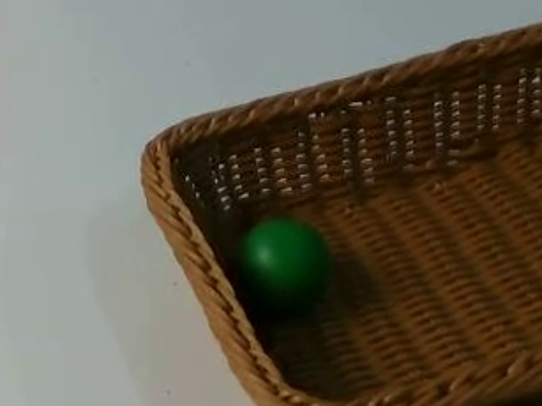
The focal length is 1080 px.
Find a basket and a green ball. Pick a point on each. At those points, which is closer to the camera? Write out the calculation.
Basket: pixel (505, 189), depth ~ 56.6 cm
Green ball: pixel (285, 256), depth ~ 49.5 cm
Comparison: 49.5 < 56.6
Answer: green ball
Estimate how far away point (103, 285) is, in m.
0.545
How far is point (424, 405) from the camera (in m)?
0.413
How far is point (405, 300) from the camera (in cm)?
51.8
